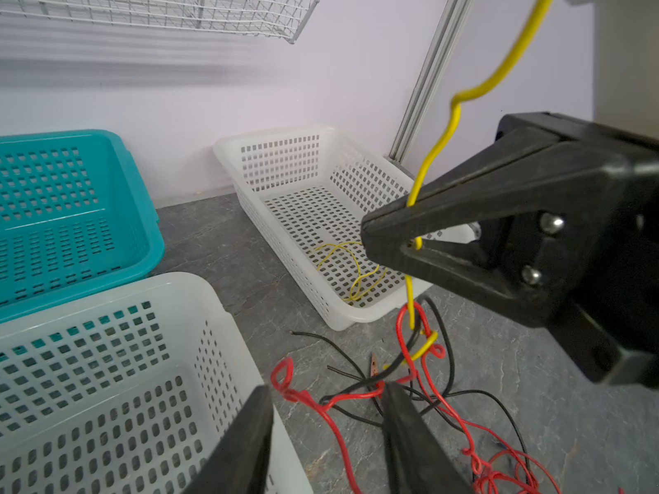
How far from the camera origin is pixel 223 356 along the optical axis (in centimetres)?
22.4

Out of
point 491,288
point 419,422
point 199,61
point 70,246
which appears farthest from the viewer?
point 199,61

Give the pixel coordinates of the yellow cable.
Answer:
[433,153]

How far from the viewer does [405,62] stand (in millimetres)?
614

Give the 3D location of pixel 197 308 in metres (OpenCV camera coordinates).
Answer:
(-0.122, 0.053, 0.253)

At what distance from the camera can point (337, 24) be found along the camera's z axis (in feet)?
1.554

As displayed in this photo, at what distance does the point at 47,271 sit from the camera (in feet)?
1.088

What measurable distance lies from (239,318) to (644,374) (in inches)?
13.48

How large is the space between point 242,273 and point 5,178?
307 millimetres

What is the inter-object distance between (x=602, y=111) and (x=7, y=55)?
50.7 cm

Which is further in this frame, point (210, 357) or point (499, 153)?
point (210, 357)

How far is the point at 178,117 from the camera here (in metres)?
0.419

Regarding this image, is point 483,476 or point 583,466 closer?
point 483,476

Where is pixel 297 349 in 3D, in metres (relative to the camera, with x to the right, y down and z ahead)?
(-0.040, 0.119, 0.344)

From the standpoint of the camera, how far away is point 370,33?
51.8cm

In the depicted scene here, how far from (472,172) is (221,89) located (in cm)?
44.4

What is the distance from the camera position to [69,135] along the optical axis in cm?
34.8

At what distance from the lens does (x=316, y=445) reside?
0.283m
